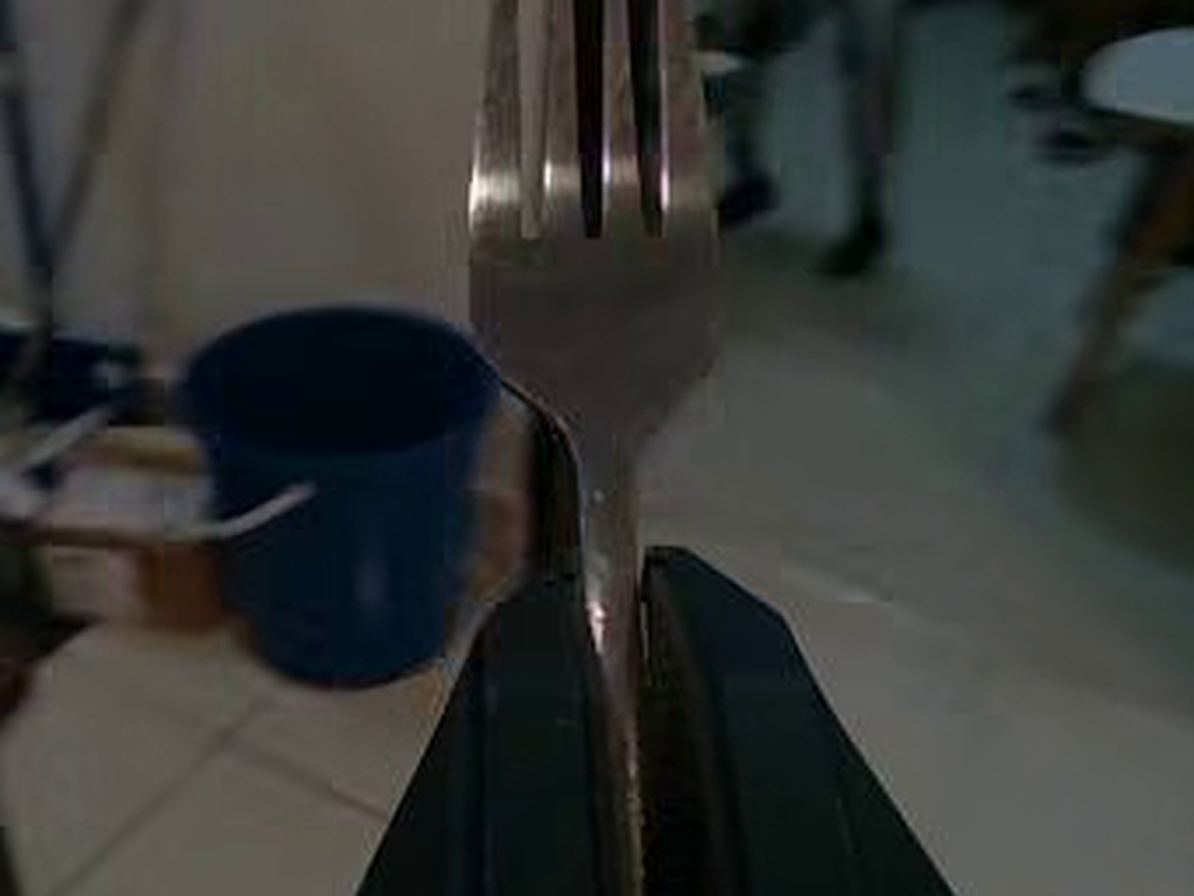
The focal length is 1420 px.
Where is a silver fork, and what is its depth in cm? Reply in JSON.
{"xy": [597, 327], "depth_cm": 11.9}
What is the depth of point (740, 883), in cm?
7.2
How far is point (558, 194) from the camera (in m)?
0.122
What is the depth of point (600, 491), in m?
0.114
